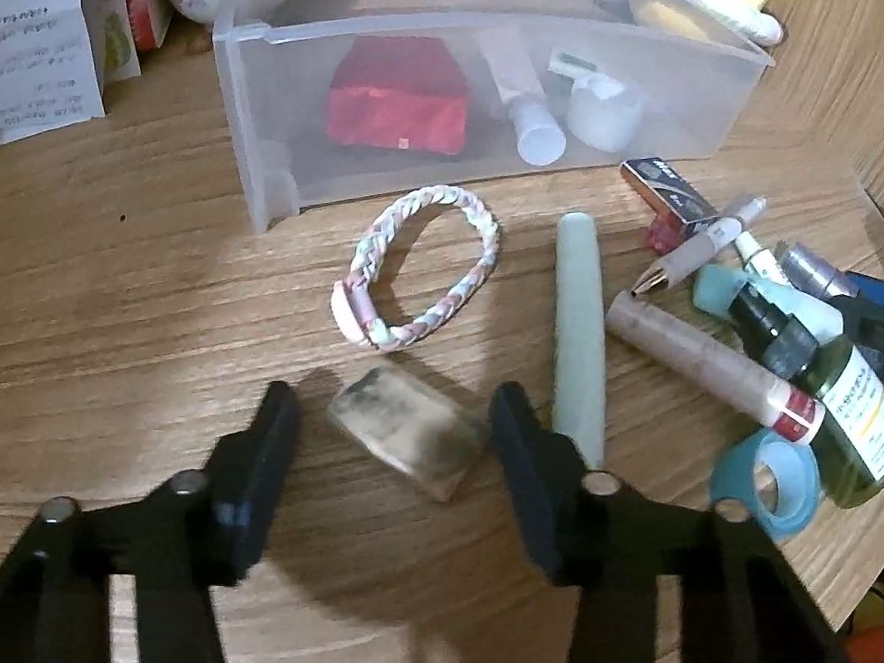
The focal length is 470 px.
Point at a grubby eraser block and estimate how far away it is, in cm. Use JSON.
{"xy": [409, 442], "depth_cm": 11.4}
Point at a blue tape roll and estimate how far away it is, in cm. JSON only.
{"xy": [767, 480], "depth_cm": 11.1}
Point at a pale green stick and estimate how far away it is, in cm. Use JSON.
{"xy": [578, 333], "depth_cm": 13.0}
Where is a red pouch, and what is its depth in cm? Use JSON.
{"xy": [396, 106], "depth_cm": 14.4}
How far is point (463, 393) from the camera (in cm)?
13.2
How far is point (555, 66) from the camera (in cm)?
14.5
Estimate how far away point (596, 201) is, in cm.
18.8
